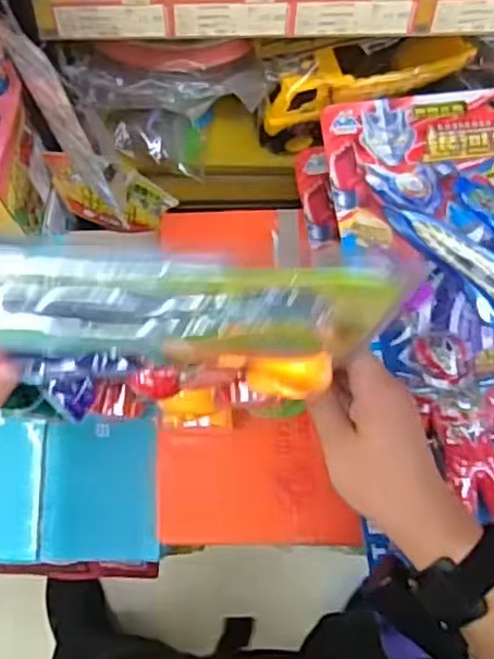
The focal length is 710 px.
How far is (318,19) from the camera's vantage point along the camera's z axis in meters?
0.53

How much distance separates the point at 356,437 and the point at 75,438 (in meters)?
0.31

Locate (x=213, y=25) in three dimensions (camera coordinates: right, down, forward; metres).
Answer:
(-0.025, -0.235, 0.524)

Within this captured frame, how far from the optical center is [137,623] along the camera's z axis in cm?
138.3

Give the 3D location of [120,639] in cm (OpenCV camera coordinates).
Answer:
(-24.4, 57.9, 138.3)

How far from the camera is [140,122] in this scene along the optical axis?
74.0 centimetres

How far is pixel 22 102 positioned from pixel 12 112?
1.7cm

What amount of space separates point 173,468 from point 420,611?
0.25 m

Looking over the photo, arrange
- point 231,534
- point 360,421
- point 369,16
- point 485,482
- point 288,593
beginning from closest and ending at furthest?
point 360,421, point 369,16, point 485,482, point 231,534, point 288,593

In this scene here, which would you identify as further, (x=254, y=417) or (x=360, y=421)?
(x=254, y=417)

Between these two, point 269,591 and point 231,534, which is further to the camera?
point 269,591

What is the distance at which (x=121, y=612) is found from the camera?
140.7 centimetres

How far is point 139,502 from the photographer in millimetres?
675

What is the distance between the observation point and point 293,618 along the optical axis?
1.22 m

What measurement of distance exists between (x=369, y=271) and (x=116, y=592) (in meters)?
1.01

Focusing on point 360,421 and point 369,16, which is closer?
point 360,421

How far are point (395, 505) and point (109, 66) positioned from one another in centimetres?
47.5

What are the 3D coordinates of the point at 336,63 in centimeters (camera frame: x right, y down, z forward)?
(8.7, -26.0, 67.9)

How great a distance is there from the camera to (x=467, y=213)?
682mm

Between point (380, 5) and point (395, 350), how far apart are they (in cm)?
29.4

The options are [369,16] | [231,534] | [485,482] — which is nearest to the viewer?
[369,16]

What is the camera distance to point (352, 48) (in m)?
0.69

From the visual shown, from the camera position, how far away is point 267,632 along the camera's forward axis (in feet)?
4.11
